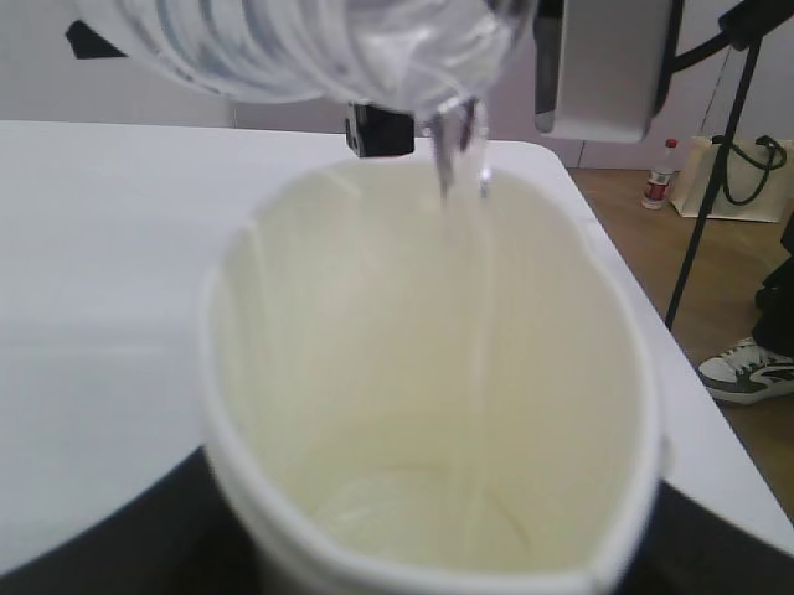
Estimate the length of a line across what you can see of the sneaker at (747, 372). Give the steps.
Actual size ≈ 11.4 cm
Endpoints: (739, 343), (755, 401)
Size in the image = sqrt((755 - 739)^2 + (401 - 343)^2) = 60 px
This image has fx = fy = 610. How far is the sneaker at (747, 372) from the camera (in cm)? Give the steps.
Distance = focal length * actual size / size in the image = 610 * 11.4 / 60 = 115.9 cm
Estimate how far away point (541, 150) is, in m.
0.506
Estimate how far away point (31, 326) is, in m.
0.285
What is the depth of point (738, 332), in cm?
135.5
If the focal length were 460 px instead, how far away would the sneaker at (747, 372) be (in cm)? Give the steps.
Distance = focal length * actual size / size in the image = 460 * 11.4 / 60 = 87.4 cm
